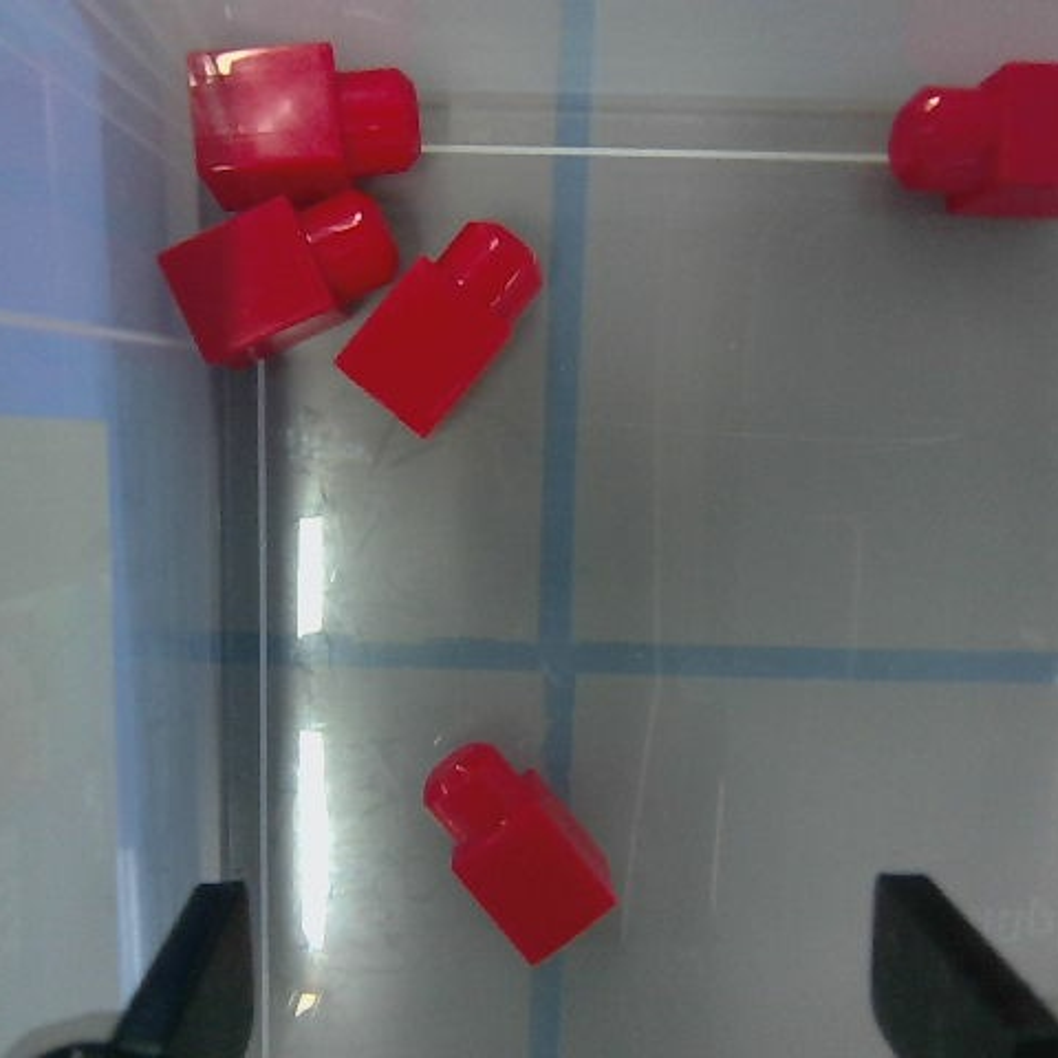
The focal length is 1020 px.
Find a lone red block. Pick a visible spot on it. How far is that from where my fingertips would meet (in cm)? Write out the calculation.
Where the fingertips would meet: pixel (554, 899), depth: about 16.0 cm
Lone red block: pixel (527, 849), depth: about 28.4 cm
Ahead = object depth - fingertip depth = 28.4 - 16.0 = 12.4 cm
Right of the fingertips: about 0.2 cm
Down from the fingertips: about 3.1 cm
Total distance = sqrt(ahead^2 + right^2 + down^2) = sqrt(12.4^2 + 0.2^2 + 3.1^2) = 12.8 cm
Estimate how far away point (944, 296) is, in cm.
29.8
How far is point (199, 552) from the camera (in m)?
0.30
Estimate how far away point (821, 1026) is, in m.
0.32
